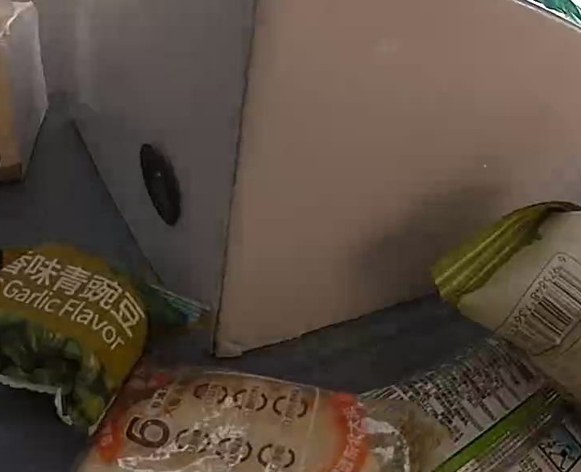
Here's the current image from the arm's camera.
Query: how far between point <18, 230> and point <82, 351>
A. 53 mm
B. 108 mm
Result: B. 108 mm
Query: how far between point <568, 85> and point <323, 117>
A. 50 mm
B. 105 mm
Result: B. 105 mm
Query: how far between point <119, 275> and point <350, 155>
A. 189 mm
B. 112 mm
C. 319 mm
D. 67 mm
Result: D. 67 mm
